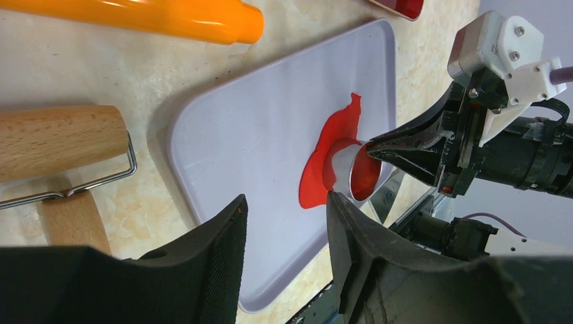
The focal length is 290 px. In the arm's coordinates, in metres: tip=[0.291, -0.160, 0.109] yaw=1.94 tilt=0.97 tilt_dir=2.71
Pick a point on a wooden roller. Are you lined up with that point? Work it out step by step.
Wooden roller: pixel (58, 138)
Spot straight below the gripper: (197, 165)
Gap right in the picture ≈ -0.081 m
Gap up in the picture ≈ 0.035 m
Picture right, in the arm's axes = (cos(yaw), sin(yaw)) = (cos(1.94), sin(1.94)) = (-0.361, 0.933)
Picture up, in the arm's axes = (-sin(yaw), cos(yaw)) = (-0.933, -0.361)
Move = gap right · picture right + gap up · picture up = -0.081 · (-0.361, 0.933) + 0.035 · (-0.933, -0.361) = (-0.003, -0.088) m
Target = tip + move = (0.291, -0.160) + (-0.003, -0.088) = (0.288, -0.248) m
Distance to move = √((-0.003)² + (-0.088)²) = 0.088 m
Lined up (within 0.02 m)? 0.088 ≥ 0.02, so no
